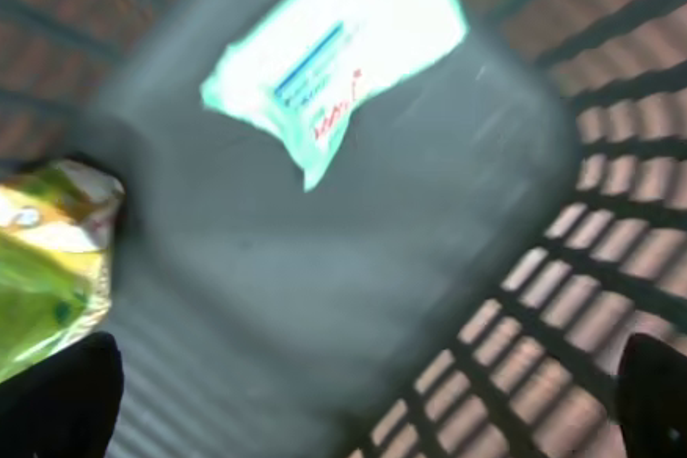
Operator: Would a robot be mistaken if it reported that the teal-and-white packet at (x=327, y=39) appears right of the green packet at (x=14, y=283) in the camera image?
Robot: No.
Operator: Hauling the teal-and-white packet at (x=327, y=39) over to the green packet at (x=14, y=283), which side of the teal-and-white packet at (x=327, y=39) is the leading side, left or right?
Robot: Left.
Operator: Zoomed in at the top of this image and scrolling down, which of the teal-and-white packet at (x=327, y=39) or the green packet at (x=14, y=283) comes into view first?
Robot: The teal-and-white packet.
